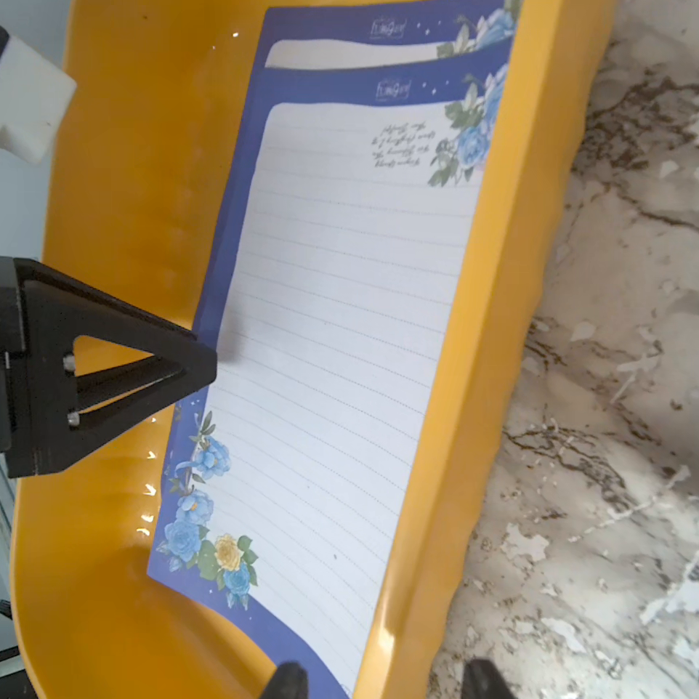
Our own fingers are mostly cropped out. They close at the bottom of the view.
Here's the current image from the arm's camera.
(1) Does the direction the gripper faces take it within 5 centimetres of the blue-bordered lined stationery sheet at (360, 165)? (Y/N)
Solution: N
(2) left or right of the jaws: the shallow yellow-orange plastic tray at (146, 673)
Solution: Left
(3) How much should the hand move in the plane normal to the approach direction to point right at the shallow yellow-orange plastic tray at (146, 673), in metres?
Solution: 0.120 metres left and 0.141 metres down
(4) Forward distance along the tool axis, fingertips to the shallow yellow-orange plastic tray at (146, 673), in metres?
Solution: 0.110 metres
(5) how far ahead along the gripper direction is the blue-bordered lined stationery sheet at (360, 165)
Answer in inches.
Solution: 6.1 inches
